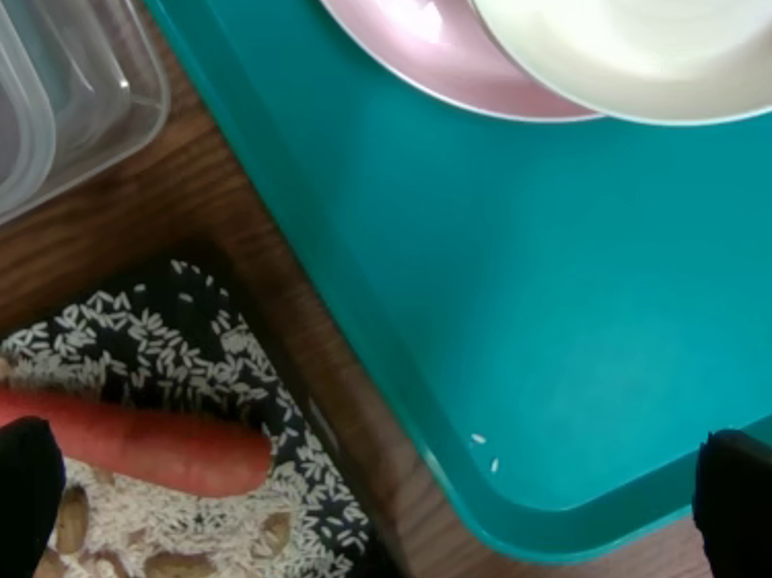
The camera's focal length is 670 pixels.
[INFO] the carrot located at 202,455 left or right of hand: left
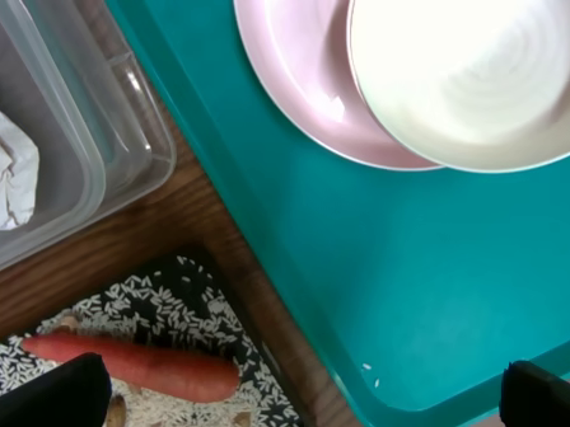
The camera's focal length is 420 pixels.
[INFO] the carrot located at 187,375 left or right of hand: left
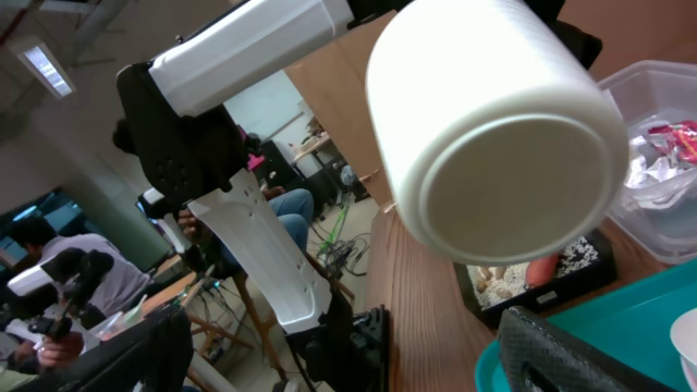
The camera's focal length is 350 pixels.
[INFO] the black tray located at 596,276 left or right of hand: right
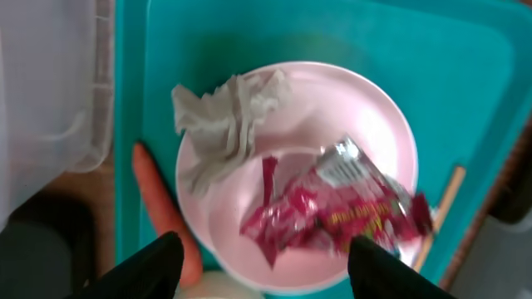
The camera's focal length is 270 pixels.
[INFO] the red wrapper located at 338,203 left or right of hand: right
